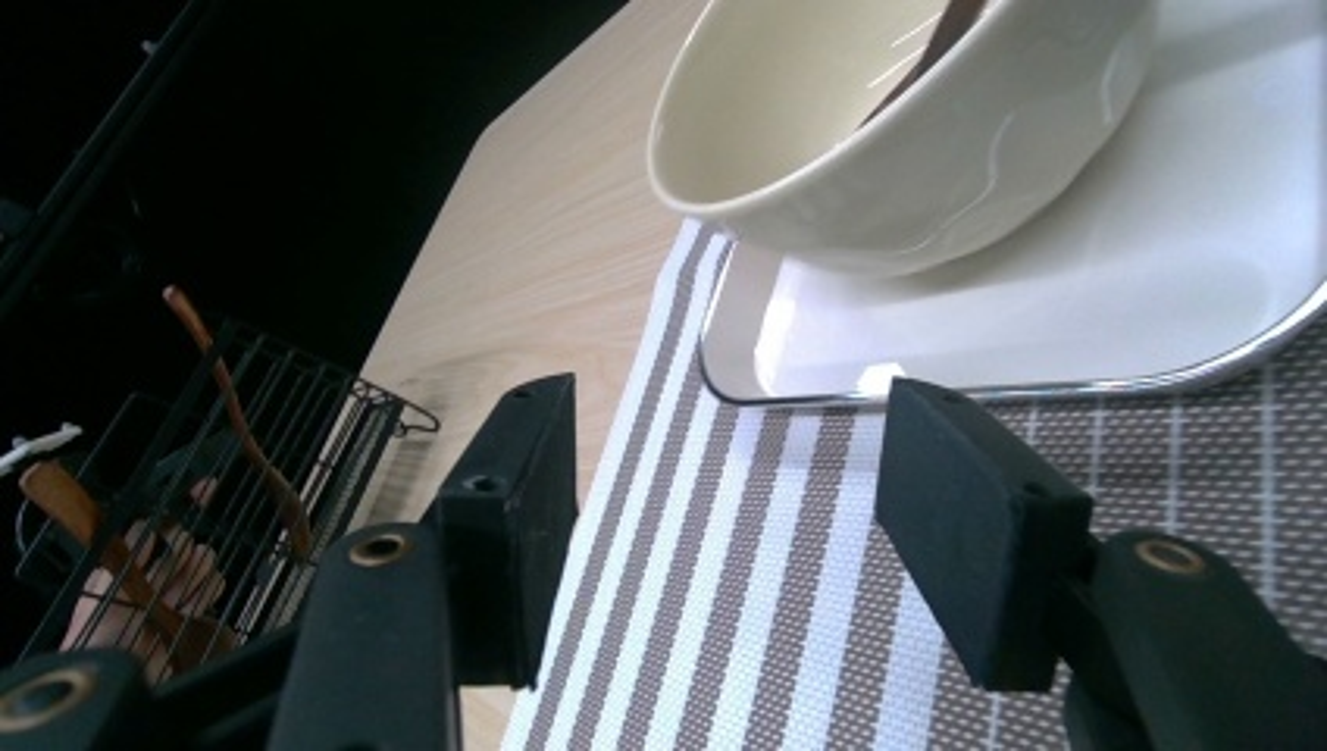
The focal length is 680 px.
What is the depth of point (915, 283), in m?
0.18
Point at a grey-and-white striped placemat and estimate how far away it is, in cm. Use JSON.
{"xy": [743, 636], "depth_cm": 17.7}
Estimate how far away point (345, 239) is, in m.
1.24
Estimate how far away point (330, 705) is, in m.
0.05
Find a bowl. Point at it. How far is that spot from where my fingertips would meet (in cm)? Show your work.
Where the fingertips would meet: pixel (716, 414), depth ≈ 11.2 cm
Bowl: pixel (881, 195), depth ≈ 13.1 cm
Ahead = object depth − fingertip depth = 13.1 − 11.2 = 1.9 cm
Right of the fingertips ≈ 3.3 cm
Down from the fingertips ≈ -4.1 cm
Distance = √(ahead² + right² + down²) = √(1.9² + 3.3² + (-4.1)²) = 5.6 cm
